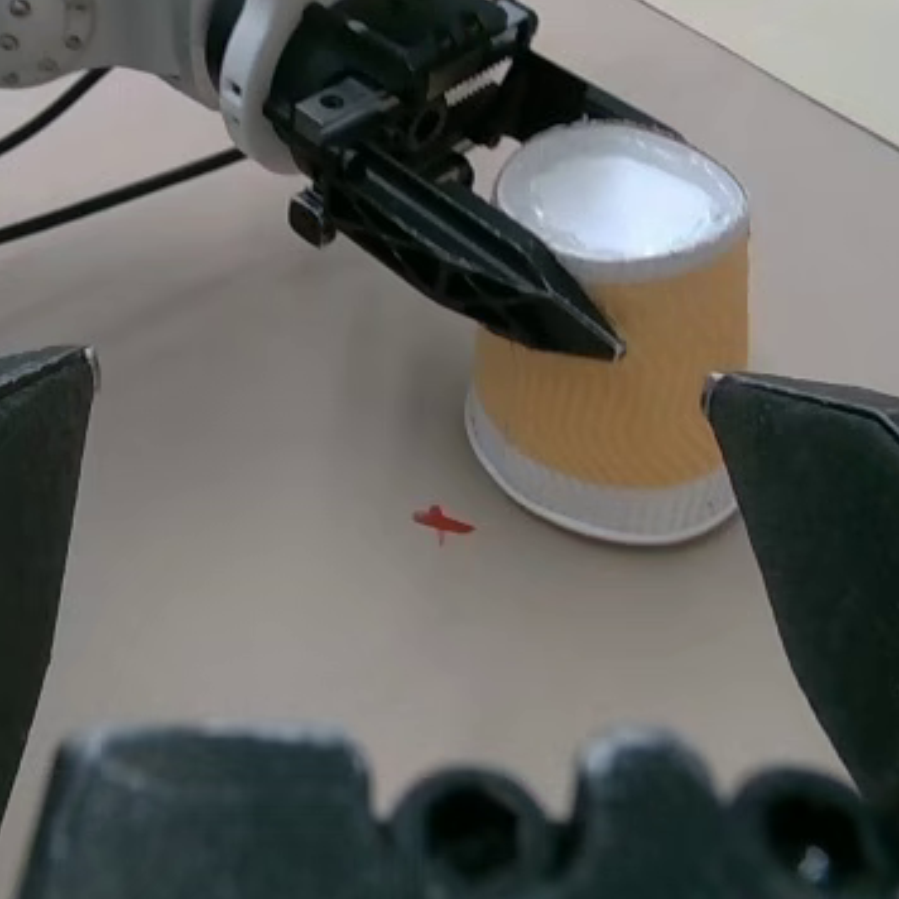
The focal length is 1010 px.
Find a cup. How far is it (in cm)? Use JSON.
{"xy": [604, 448], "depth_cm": 24.0}
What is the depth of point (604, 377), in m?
0.228
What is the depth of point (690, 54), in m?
0.438
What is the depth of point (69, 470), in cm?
9.4
